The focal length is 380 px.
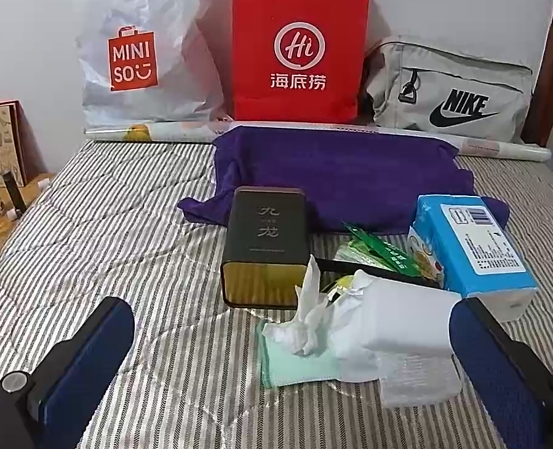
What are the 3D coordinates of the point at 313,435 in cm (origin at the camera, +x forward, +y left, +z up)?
(26.3, -2.7, -16.7)

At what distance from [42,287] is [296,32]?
53.1 centimetres

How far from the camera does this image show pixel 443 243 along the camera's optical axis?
0.360 m

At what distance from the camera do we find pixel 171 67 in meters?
0.546

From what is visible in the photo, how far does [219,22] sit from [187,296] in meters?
0.511

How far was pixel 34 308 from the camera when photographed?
1.106 ft

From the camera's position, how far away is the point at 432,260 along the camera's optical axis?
351 millimetres

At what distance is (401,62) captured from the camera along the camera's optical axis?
610mm

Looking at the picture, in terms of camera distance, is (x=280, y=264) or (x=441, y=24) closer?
(x=280, y=264)

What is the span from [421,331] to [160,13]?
0.561 metres

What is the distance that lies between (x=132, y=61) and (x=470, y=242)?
0.547 m

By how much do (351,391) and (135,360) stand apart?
189 millimetres

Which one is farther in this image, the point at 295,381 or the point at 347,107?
the point at 347,107

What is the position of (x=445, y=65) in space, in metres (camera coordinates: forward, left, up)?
(0.593, -0.307, 0.285)

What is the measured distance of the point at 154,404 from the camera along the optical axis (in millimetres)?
276

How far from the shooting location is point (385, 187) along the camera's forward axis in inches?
20.93

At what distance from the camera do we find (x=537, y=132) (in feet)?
2.481

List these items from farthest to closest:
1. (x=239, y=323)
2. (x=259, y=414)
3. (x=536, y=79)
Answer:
(x=536, y=79) > (x=239, y=323) > (x=259, y=414)

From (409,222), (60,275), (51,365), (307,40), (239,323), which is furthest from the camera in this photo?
(307,40)

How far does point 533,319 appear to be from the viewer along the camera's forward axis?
1.123 feet

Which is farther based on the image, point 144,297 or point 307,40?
point 307,40

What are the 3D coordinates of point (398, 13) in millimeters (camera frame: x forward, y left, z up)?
(640, -243, 419)

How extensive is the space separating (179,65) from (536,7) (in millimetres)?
780
